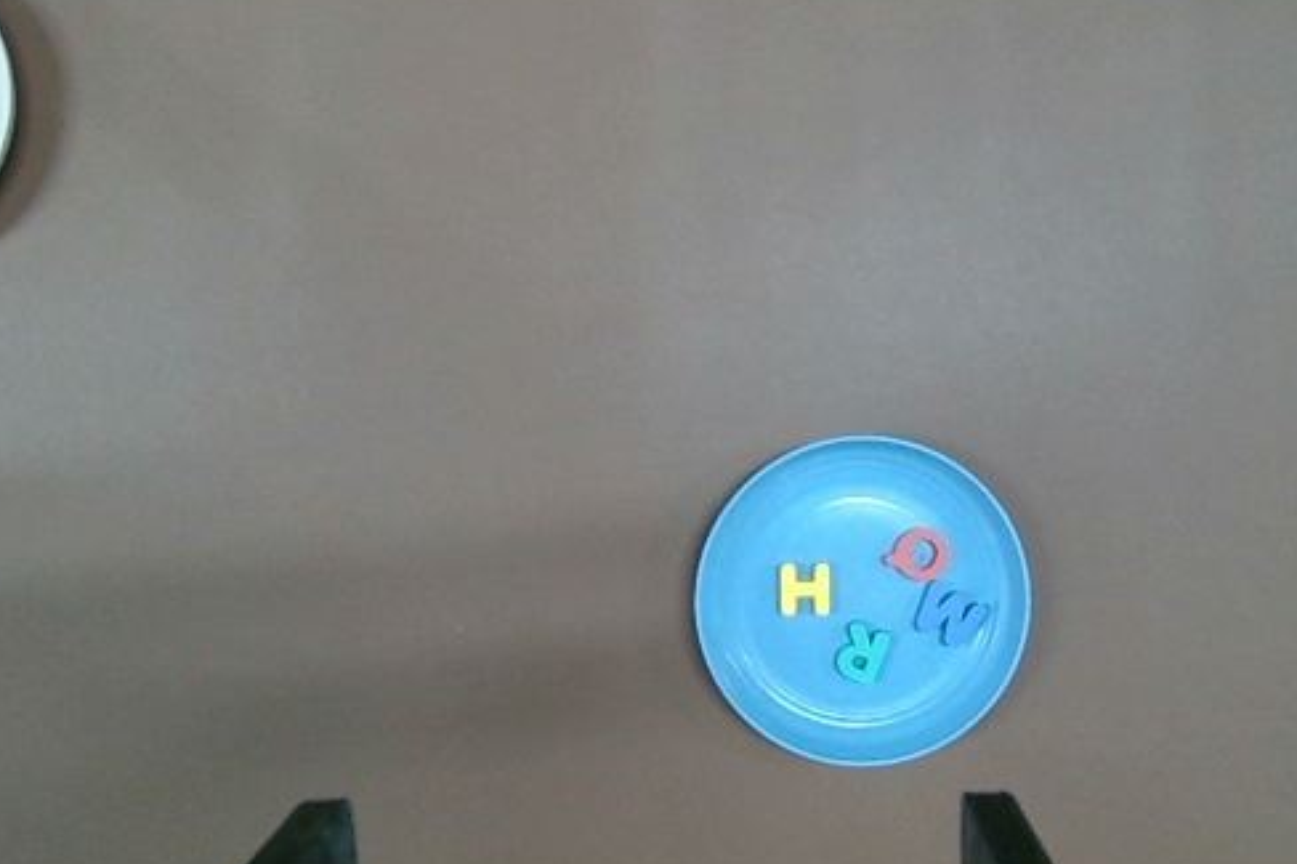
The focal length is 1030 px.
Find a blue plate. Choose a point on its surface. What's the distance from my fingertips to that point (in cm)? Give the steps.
Where the fingertips would meet: pixel (661, 809), depth ≈ 16.4 cm
Blue plate: pixel (862, 596), depth ≈ 62.3 cm
Forward = object depth - fingertip depth = 62.3 - 16.4 = 45.9 cm
Right of the fingertips ≈ 9.2 cm
Down from the fingertips ≈ 3.8 cm
Distance = √(forward² + right² + down²) = √(45.9² + 9.2² + 3.8²) = 47.0 cm
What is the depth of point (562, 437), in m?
0.628
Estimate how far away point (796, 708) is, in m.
0.623
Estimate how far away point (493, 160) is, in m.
0.621
